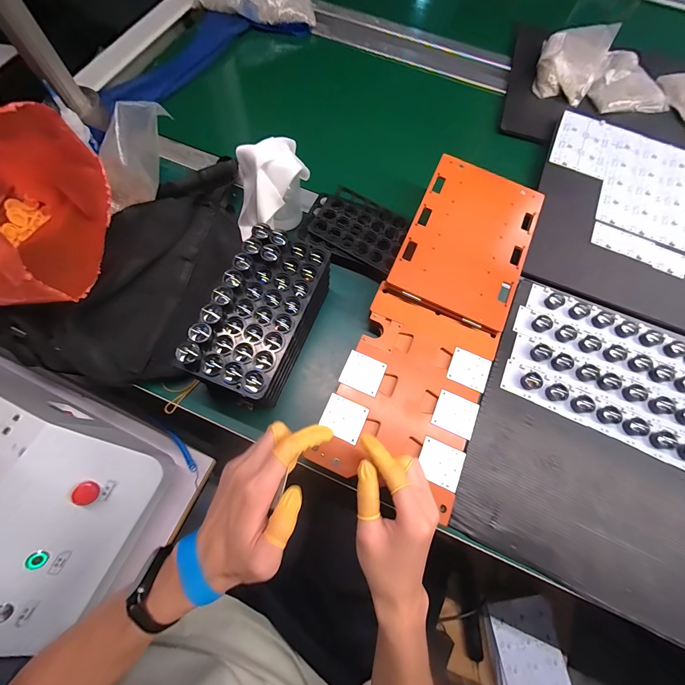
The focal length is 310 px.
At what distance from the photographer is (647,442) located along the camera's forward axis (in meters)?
0.39

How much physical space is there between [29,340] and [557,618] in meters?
1.18

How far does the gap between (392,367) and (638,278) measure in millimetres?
413

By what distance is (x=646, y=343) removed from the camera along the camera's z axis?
0.44m

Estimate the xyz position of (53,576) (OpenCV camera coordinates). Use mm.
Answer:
(-374, 302, 386)

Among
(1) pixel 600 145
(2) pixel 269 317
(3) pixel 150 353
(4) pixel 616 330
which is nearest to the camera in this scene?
(2) pixel 269 317

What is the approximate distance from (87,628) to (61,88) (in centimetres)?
69.8

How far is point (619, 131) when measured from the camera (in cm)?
55.9

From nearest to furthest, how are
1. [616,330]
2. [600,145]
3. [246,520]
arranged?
[246,520] → [616,330] → [600,145]

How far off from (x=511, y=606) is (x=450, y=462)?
70.5 centimetres

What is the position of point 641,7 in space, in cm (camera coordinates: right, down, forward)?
(86.3, -97.1, 90.7)

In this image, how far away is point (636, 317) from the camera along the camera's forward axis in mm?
446

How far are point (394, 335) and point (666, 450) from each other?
360 mm

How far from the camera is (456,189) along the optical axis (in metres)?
0.44

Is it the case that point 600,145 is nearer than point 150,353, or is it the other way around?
point 150,353

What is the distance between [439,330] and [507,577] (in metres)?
0.76

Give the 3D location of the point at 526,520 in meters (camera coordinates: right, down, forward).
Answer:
(0.212, 0.206, 0.360)

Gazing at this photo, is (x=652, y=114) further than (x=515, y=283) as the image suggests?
Yes

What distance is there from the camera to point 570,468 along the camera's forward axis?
0.38 meters

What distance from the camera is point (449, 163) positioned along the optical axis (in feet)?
1.47

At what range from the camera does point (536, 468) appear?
379mm

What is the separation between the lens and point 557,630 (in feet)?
2.39

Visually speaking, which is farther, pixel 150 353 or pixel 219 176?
pixel 219 176
